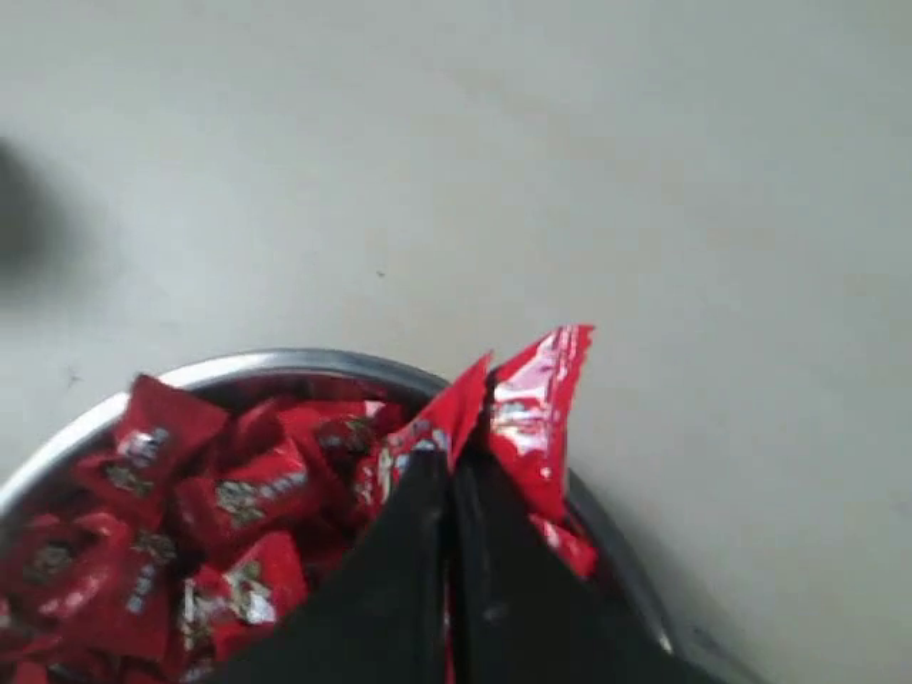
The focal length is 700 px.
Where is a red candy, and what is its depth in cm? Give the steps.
Location: (166, 426)
Opposite edges: (110, 504), (186, 393)
Size in pixels = sqrt((186 - 110)^2 + (504 - 393)^2) = 135 px
Physical size: about 4.3 cm
Distance = focal length * physical size / size in pixels = 700 * 4.3 / 135 = 22.3 cm
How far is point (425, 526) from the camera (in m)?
0.09
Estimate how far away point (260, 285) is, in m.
0.28
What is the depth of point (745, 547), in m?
0.23
